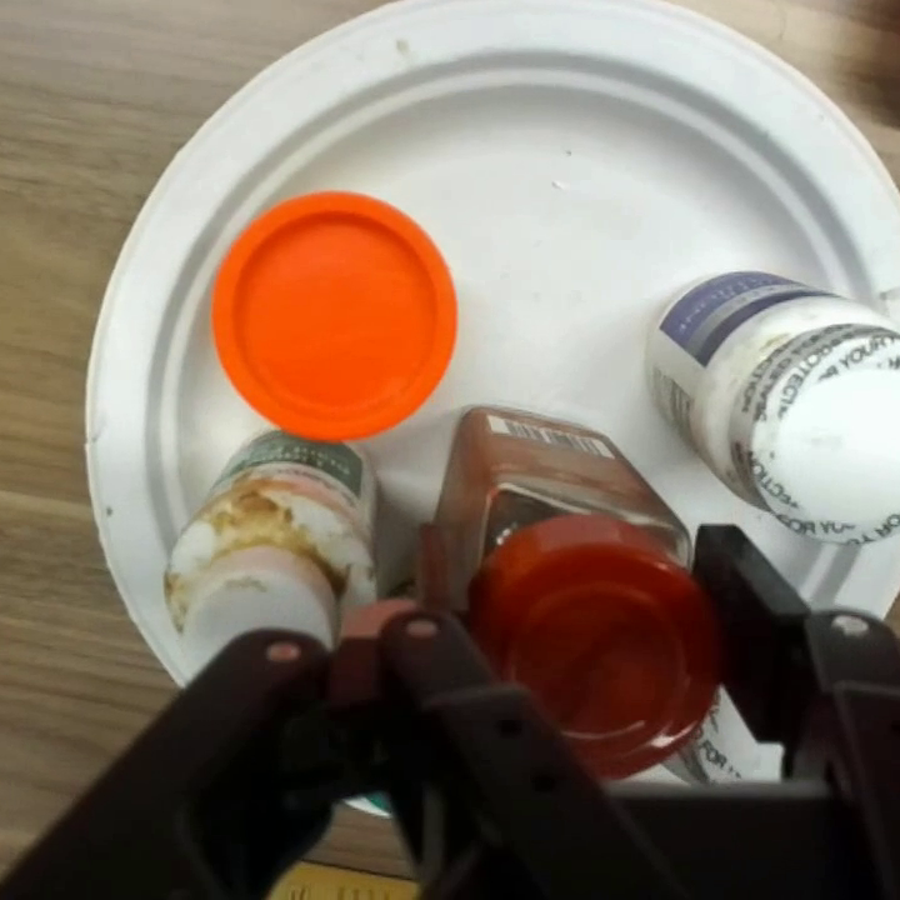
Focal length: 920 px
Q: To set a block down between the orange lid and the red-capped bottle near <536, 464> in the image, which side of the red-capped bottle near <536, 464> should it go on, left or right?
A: Left.
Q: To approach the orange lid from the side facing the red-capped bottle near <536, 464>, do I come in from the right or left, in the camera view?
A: Right.
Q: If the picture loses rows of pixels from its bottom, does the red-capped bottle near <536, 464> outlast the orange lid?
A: No.
